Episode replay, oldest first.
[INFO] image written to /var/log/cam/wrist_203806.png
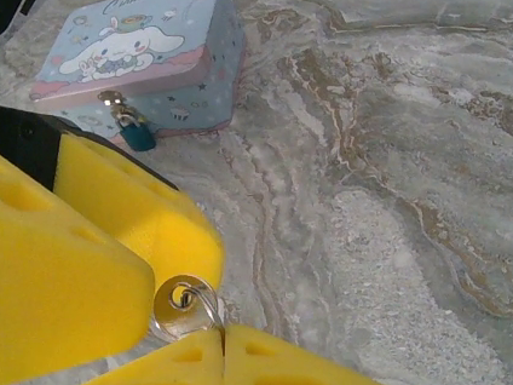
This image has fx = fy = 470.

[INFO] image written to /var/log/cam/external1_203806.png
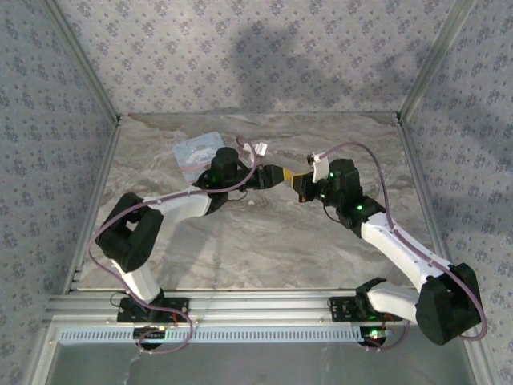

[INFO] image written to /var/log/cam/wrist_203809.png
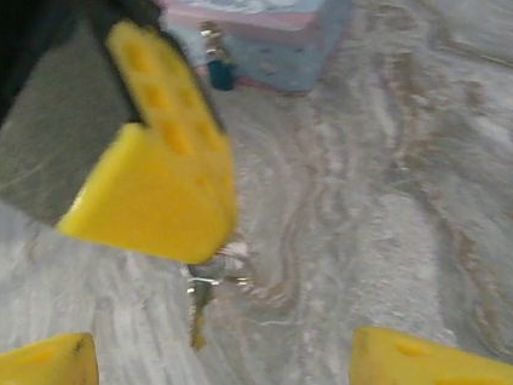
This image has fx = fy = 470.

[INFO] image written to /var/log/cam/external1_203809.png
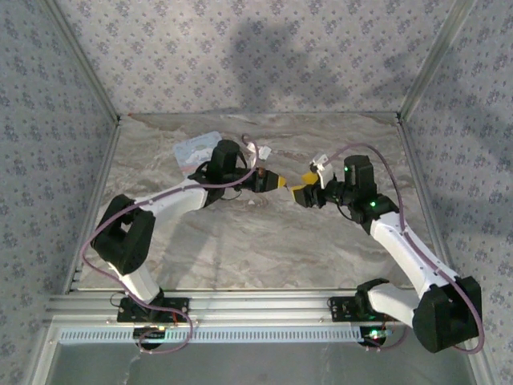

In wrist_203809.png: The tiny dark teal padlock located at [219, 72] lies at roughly 0.433 meters from the camera.
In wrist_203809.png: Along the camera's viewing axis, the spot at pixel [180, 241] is 0.119 meters out.
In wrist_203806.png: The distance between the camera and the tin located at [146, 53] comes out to 0.381 meters.
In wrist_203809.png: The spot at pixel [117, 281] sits 0.344 meters from the camera.
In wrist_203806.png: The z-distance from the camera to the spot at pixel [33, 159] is 0.138 meters.
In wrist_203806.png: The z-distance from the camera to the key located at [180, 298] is 0.121 meters.
